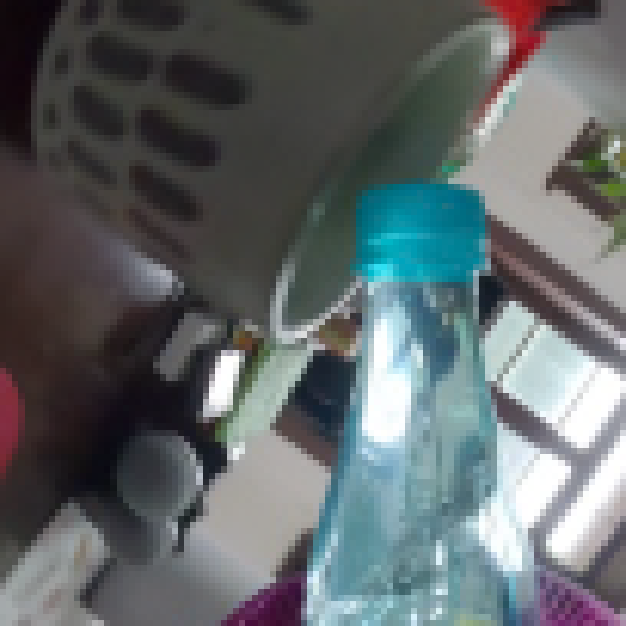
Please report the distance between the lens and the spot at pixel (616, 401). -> In this image, the depth of the spot at pixel (616, 401) is roughly 3248 millimetres.
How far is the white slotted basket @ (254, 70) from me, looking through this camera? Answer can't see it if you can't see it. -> Measured from the camera, the white slotted basket @ (254, 70) is 81 millimetres away.
